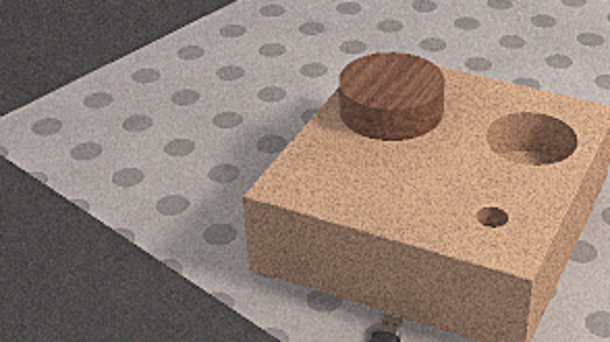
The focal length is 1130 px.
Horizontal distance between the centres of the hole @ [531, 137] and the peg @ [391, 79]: 0.072 m
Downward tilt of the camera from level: 37°
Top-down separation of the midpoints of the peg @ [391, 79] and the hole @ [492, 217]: 0.095 m
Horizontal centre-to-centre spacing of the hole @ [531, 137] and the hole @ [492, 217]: 0.066 m
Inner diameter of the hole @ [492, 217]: 0.015 m
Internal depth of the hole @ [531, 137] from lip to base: 0.024 m
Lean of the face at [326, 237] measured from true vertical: 0°
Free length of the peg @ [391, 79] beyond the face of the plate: 0.019 m
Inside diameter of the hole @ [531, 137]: 0.045 m
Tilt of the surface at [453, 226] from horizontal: 0°
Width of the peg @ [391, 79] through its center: 0.053 m
